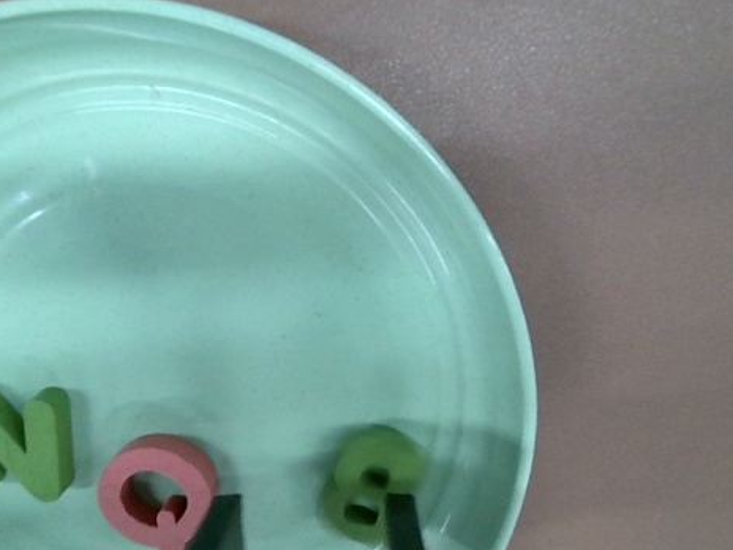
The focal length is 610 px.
If you push the pink letter sideways from its right side, as seen from the camera, does it move toward the gripper or away from the gripper?
away from the gripper
Using clock directions with 12 straight ahead, is the pink letter nearer 9 o'clock or 3 o'clock for someone behind the camera facing the same way?
9 o'clock
